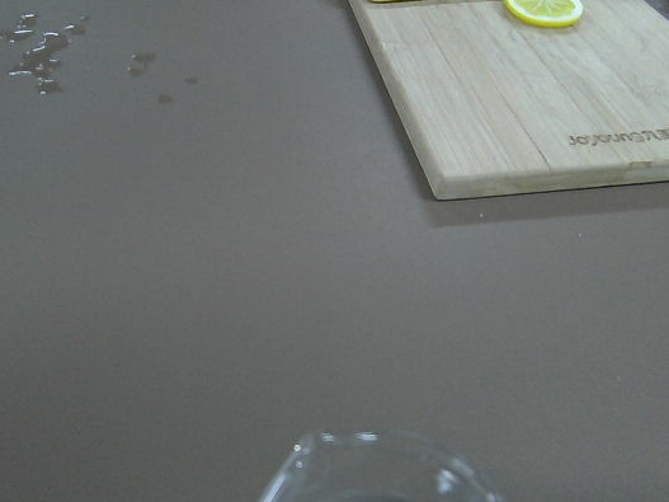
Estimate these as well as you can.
1. what depth is the surface at column 448, row 183 at
Report lengths in cm.
32.3 centimeters
2. What is the direct line distance between the surface at column 269, row 353 and the surface at column 28, row 183 (cm)?
17.7 centimeters
3. Camera distance of the surface at column 269, row 353 (cm)?
25.7 centimeters
4. What's the z-distance of the surface at column 28, row 183 from the camera (cm)?
32.3 centimeters
5. Taking 60 centimeters as the threshold, is the surface at column 302, row 380 beyond it from the camera?
no
6. Work out which of the surface at column 516, row 142 and the surface at column 269, row 89 is closer to the camera.
the surface at column 516, row 142
7. Tell me how far into the scene the surface at column 14, row 226 sits, measured from the camera. Report lengths in cm.
29.9 centimeters
